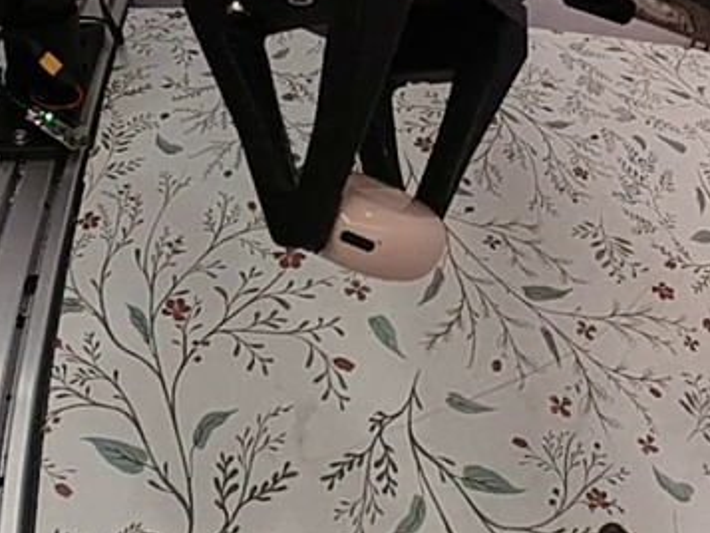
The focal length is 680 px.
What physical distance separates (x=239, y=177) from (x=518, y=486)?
0.873ft

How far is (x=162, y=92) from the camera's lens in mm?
510

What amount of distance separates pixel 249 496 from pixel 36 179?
10.34 inches

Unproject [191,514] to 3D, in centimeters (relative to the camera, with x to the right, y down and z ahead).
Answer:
(-7.2, 11.1, 28.3)

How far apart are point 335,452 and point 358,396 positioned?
35 millimetres

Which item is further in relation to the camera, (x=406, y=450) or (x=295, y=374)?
(x=295, y=374)

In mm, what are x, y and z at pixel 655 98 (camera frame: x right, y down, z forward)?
(307, -169, 632)

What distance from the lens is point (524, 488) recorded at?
1.028 ft

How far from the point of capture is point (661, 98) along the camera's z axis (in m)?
0.635

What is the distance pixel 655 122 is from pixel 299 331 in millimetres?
428

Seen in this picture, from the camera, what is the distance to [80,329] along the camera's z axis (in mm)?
344

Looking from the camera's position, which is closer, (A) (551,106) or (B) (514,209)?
(B) (514,209)

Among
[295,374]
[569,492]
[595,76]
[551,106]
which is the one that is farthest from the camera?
[595,76]

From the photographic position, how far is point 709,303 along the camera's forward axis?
42.5cm

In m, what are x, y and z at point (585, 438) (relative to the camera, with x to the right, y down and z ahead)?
(0.121, 0.092, 0.338)

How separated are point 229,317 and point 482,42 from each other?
22.0cm

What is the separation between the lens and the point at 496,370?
364 millimetres

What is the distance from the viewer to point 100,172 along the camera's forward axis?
0.435m

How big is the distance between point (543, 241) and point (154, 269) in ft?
0.830

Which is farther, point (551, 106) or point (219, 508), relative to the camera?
point (551, 106)

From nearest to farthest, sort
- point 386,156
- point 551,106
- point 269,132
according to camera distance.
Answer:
1. point 269,132
2. point 386,156
3. point 551,106

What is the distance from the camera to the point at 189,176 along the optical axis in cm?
44.4

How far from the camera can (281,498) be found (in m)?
0.296
